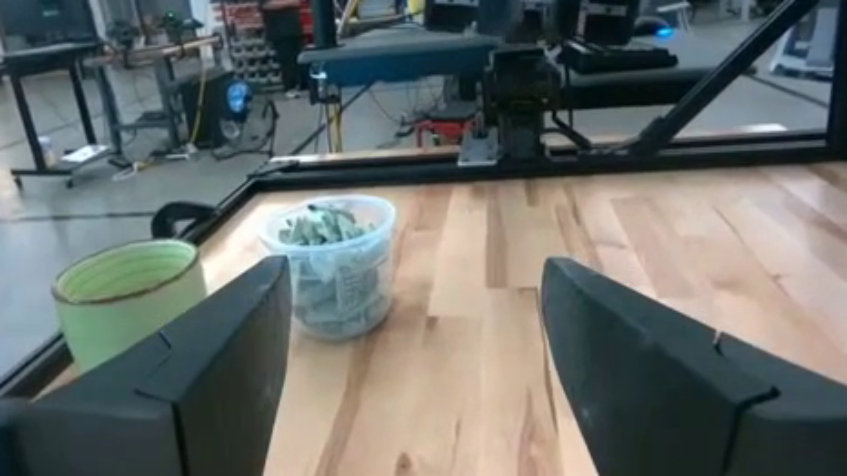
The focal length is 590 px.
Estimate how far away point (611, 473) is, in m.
0.083
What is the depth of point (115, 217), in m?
2.727
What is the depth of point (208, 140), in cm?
359.0
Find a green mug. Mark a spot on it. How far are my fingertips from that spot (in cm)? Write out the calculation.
Where the fingertips would meet: at (419, 283), depth: about 11.0 cm
Green mug: at (128, 289), depth: about 34.8 cm
Forward = object depth - fingertip depth = 34.8 - 11.0 = 23.8 cm
Right of the fingertips: about -15.1 cm
Down from the fingertips: about 4.6 cm
Straight-line distance = sqrt(forward^2 + right^2 + down^2) = sqrt(23.8^2 + (-15.1)^2 + 4.6^2) = 28.6 cm
